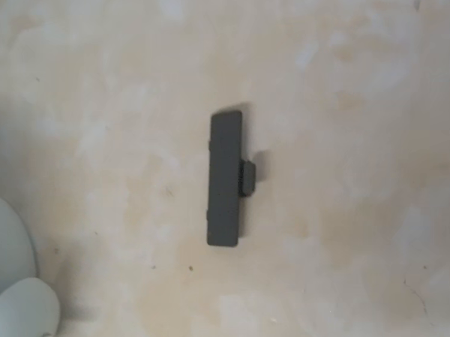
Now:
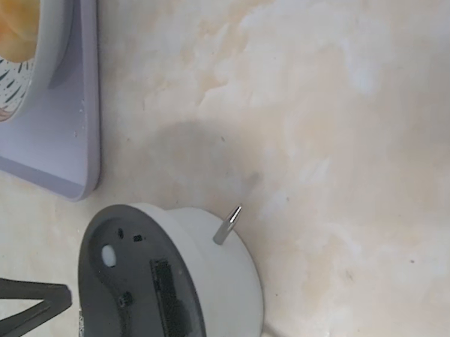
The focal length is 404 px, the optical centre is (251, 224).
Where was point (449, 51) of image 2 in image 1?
out of view
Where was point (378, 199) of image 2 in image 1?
[192, 113]
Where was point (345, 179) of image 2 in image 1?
[162, 100]
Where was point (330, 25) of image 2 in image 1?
out of view
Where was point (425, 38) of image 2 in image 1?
out of view
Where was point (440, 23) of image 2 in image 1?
out of view
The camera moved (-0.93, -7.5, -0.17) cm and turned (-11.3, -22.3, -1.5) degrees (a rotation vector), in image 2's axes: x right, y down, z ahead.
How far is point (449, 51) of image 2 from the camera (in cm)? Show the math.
Same point in image 1: out of view, so can't triangulate
Estimated depth ≈ 14.8 cm
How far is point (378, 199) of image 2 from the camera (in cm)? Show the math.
Same point in image 1: (192, 113)
Lens distortion: small, but non-square pixels can throw off triangulation
Estimated depth ≈ 17.5 cm
